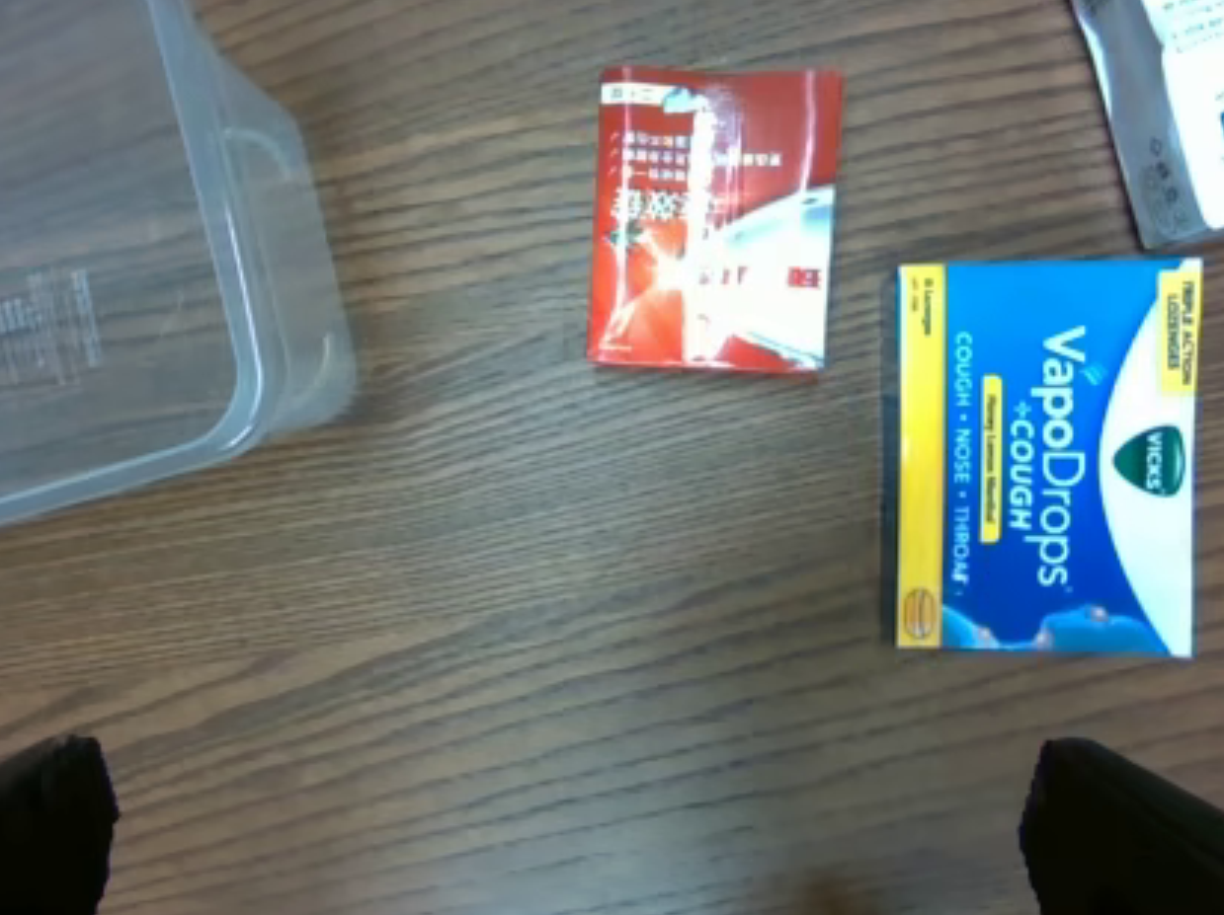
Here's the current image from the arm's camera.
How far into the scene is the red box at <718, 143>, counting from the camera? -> Depth: 28.1 cm.
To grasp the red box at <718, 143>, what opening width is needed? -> roughly 6.8 cm
